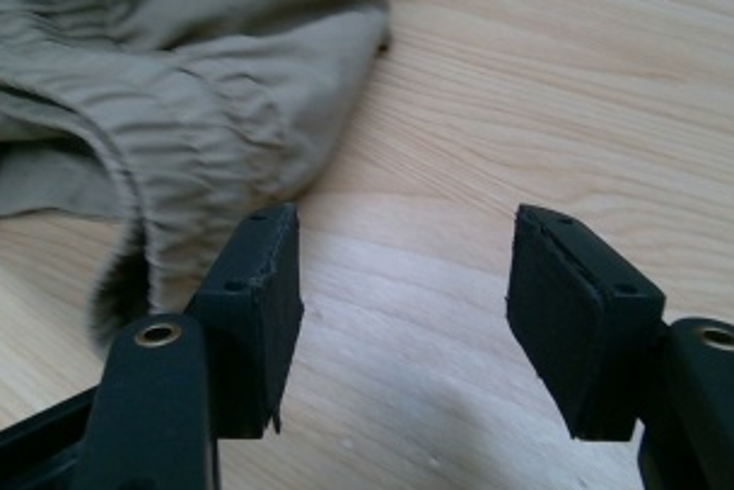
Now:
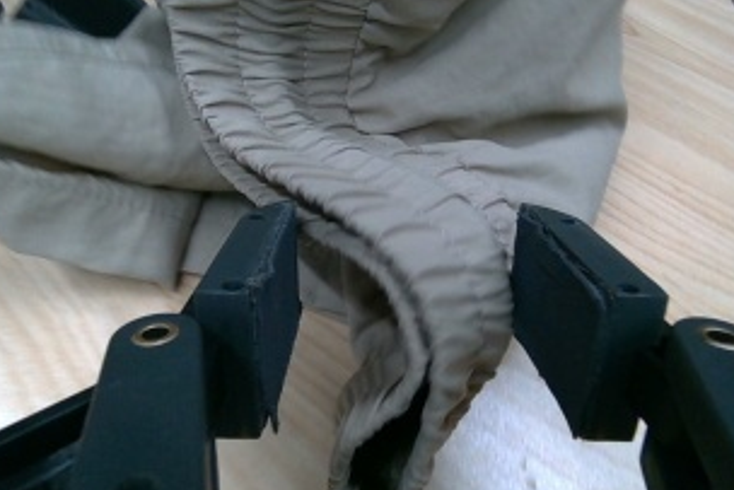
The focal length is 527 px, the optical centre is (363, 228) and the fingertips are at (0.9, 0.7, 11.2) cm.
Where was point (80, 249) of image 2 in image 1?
out of view
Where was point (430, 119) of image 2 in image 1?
[186, 26]
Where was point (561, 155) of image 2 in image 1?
[321, 37]
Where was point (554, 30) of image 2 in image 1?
out of view
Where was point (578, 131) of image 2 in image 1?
[336, 16]
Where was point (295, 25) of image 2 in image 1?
out of view
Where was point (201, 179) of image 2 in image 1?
out of view
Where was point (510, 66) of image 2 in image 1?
out of view
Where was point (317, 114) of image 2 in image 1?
[77, 45]
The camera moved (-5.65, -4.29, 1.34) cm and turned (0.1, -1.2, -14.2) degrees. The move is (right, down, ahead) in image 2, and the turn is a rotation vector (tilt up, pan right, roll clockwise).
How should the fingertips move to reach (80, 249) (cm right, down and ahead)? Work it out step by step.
In image 1: out of view, so can't triangulate
Estimated depth ≈ 13.6 cm
Right of the camera = (x - centre x) × depth / focal length = (80 - 363) × 13.6 / 527 = -7.3 cm
Down from the camera = (y - centre y) × depth / focal length = (249 - 228) × 13.6 / 527 = 0.5 cm
Offset = (right, down, depth) - fingertips = (-7.3, 0.5, 13.6) - (0.9, 0.7, 11.2) = (-8.2, -0.2, 2.4) cm
Between the fingers? no
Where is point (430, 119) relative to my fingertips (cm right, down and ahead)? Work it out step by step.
In image 1: (186, 26)
Lens distortion: small
With the camera's turn undone = (186, 26) rotated by (-0.1, 1.2, 14.2) degrees = (253, -7)
Disparity in x = 253 - 430 = -177 px
Pixels from centre = 253 - 363 = -110 px
Depth = (focal length × move right - pixels from centre × move ahead) / disparity = (527 × (-5.65) - (-110) × 1.34) / (-177) = (-2977.55 - (-147.4)) / (-177) = -2830.15 / (-177) = 16.0 cm
Right of the camera = (x - centre x) × depth / focal length = (430 - 363) × 16.0 / 527 = 2.0 cm
Down from the camera = (y - centre y) × depth / focal length = (119 - 228) × 16.0 / 527 = -3.3 cm
Offset = (right, down, depth) - fingertips = (2.0, -3.3, 16.0) - (0.9, 0.7, 11.2) = (1.1, -4.0, 4.8) cm
Between the fingers? no
